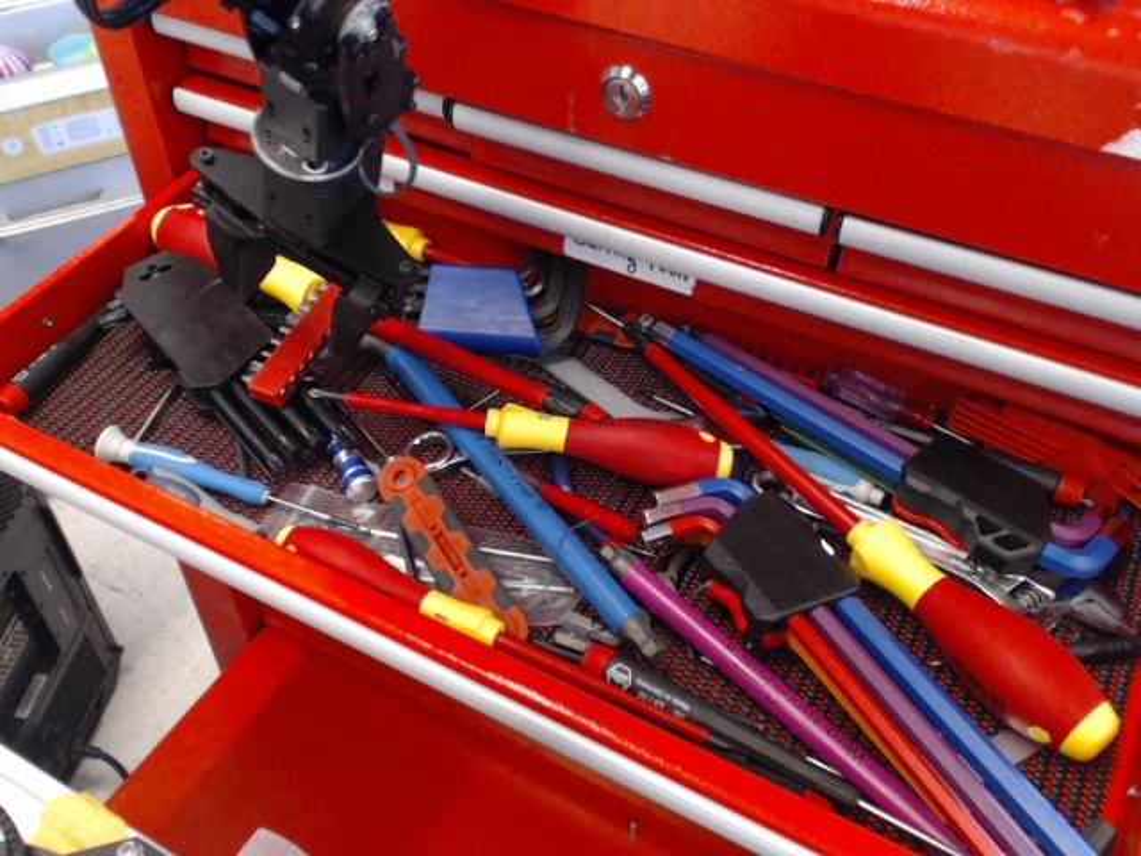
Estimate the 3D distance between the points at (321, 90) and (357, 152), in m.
0.037
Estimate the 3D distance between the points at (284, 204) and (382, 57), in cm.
8.5
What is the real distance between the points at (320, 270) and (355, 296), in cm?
2.4
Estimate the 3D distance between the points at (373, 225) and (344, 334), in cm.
5.1
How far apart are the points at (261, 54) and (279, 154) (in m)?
0.034
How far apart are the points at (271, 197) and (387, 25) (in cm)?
9.9
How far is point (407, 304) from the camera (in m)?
0.443
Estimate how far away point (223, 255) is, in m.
0.452
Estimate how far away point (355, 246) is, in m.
0.428
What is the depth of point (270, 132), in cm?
38.2
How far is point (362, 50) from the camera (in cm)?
33.6
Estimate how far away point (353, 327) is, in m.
0.451
